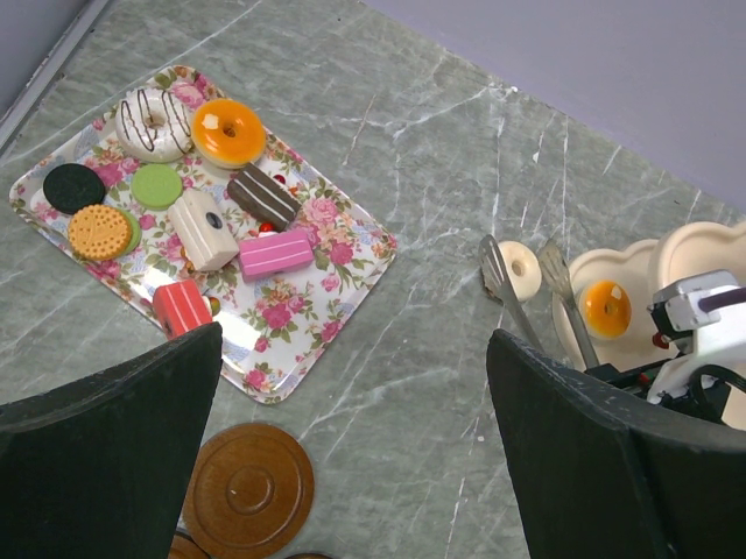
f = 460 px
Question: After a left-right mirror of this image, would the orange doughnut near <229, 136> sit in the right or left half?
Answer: right

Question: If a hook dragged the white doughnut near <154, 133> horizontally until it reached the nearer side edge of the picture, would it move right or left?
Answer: left

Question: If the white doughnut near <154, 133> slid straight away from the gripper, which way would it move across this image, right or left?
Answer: left

